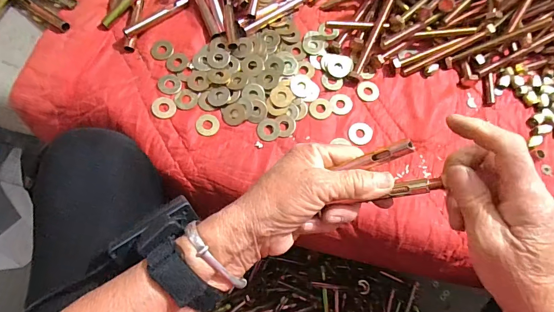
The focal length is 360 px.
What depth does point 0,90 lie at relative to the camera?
0.41m

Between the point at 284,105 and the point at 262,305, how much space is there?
415mm

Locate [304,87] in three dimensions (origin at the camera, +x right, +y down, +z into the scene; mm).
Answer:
(30, -76, 398)

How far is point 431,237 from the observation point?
35.9cm

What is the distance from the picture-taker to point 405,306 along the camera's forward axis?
0.72 m

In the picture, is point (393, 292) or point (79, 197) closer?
point (79, 197)

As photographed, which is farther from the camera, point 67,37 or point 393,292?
point 393,292

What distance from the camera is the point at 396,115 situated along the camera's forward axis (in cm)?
39.7

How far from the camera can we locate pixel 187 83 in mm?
398

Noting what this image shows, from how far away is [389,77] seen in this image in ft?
1.36

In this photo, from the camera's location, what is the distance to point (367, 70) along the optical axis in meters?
0.41

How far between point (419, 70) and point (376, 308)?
50.1 centimetres

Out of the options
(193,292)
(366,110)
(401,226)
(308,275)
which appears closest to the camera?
(193,292)

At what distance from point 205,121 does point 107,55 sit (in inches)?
5.63

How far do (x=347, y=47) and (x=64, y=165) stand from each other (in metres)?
0.32

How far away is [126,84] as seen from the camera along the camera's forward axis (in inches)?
15.60

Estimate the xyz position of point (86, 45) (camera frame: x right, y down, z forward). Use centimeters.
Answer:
(-21.8, -12.6, 41.2)

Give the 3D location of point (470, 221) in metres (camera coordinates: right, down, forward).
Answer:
(0.132, 0.045, 0.247)

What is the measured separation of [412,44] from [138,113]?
319 millimetres

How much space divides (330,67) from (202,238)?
249 millimetres

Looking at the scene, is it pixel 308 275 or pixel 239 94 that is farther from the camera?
pixel 308 275

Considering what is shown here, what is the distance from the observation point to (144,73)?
405mm

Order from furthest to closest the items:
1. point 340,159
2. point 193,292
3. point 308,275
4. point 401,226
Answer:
point 308,275, point 401,226, point 340,159, point 193,292
